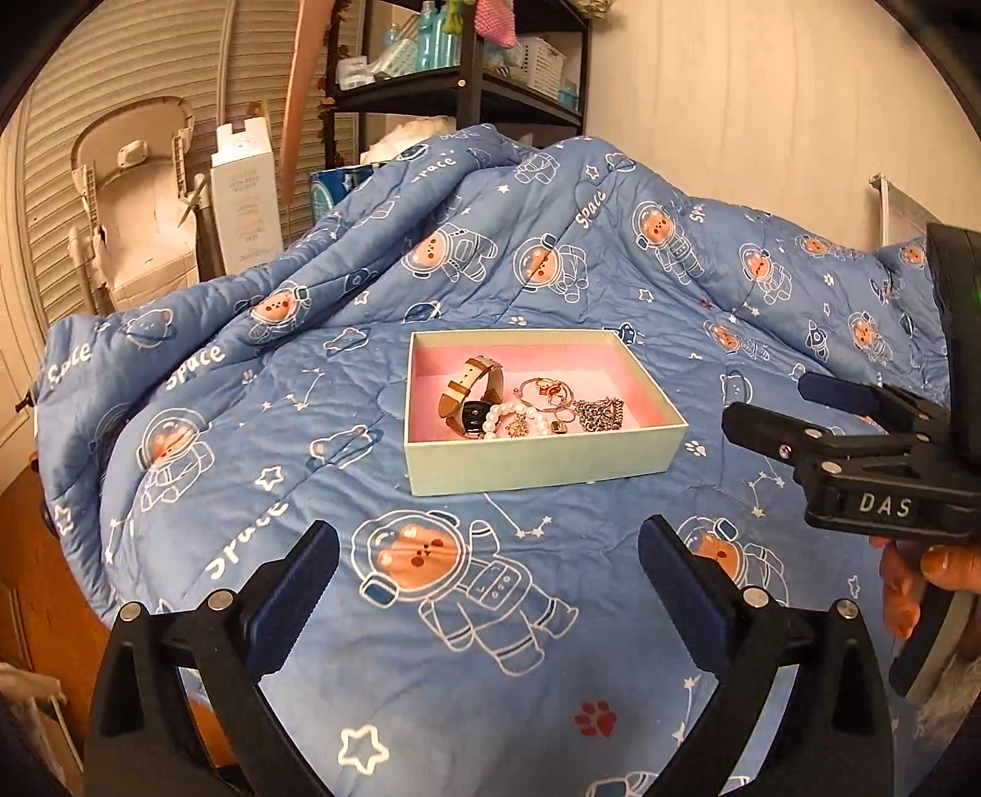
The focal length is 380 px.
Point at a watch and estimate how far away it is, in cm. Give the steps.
Pixel: (454, 400)
Opposite edges: (453, 430), (492, 359)
Span in pixels = sqrt((492 - 453)^2 + (430 - 359)^2) = 81 px
True span ≈ 6.1 cm
Distance from the camera = focal length * true span / span in pixels = 380 * 6.1 / 81 = 28.6 cm
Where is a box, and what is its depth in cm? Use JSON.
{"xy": [447, 463], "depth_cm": 23.1}
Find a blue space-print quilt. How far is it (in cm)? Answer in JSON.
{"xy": [213, 419], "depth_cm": 27.1}
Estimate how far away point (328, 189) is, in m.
0.54
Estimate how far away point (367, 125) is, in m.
1.47
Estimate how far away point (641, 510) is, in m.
0.24
